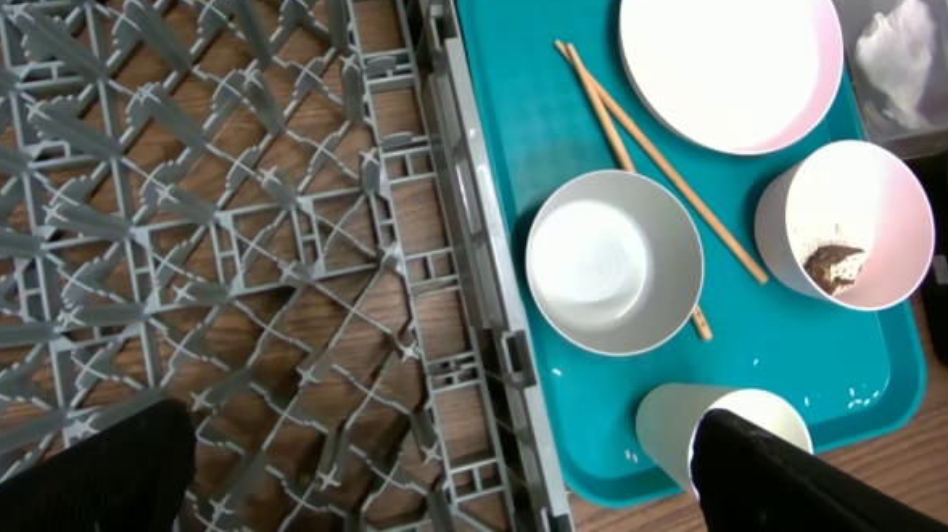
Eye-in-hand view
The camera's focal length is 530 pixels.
Distance from the claw tips to the small cup at (847, 200) is estimated at 43.7 centimeters.
Distance from the claw tips to the teal tray at (836, 357) is estimated at 43.2 centimeters.
